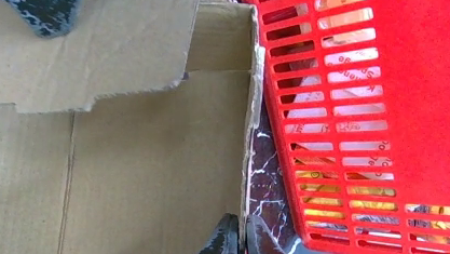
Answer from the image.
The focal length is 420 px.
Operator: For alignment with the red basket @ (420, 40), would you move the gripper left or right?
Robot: right
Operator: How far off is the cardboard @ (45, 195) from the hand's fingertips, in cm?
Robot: 9.0 cm
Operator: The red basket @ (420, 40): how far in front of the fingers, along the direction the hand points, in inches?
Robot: 7.4 in
